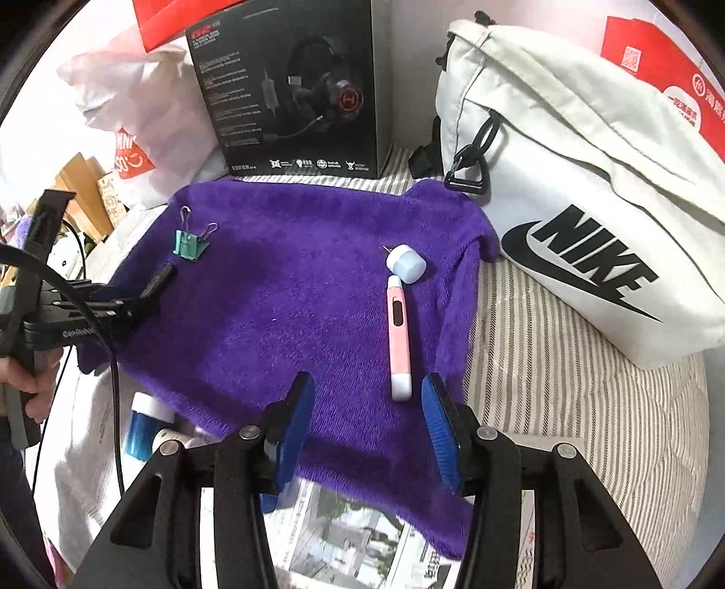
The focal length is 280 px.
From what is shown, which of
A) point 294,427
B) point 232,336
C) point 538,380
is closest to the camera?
point 294,427

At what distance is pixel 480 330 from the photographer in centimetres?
19.5

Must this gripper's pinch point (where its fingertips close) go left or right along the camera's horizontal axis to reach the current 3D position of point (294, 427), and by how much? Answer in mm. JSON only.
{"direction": "left", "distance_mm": 25}

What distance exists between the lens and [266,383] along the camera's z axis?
0.177 m

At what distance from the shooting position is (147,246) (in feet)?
0.760

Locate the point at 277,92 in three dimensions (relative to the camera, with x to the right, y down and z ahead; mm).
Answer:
(-95, -225, 214)

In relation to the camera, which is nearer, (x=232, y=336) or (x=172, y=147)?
(x=232, y=336)

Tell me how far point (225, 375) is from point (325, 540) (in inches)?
5.26

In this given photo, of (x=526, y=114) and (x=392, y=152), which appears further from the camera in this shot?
(x=392, y=152)

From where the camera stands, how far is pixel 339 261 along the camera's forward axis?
0.226 metres

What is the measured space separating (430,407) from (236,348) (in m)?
0.152

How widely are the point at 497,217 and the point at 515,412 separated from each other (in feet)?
0.466

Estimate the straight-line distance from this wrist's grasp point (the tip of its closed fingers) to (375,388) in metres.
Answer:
0.045

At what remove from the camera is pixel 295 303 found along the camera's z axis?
0.685 ft

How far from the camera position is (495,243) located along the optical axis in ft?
0.661

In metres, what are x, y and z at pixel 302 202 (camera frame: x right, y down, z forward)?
(-0.061, -0.098, 0.241)

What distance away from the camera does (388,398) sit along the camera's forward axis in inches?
6.60

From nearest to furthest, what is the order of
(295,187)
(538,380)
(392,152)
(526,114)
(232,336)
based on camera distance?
(526,114)
(538,380)
(232,336)
(295,187)
(392,152)

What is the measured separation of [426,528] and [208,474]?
106mm

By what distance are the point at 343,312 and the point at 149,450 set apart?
0.176 meters

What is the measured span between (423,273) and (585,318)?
148mm

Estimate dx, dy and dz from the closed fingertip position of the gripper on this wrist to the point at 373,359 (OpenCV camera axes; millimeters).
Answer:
(2, -3, 53)

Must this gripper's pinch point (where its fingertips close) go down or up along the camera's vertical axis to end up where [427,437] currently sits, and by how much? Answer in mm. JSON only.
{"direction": "down", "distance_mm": 41}

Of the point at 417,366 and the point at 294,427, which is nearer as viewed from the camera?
the point at 294,427

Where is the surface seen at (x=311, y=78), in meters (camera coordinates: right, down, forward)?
(-0.056, -0.224, 0.198)

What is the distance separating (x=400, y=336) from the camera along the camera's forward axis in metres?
0.174

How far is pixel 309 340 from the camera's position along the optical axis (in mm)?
192
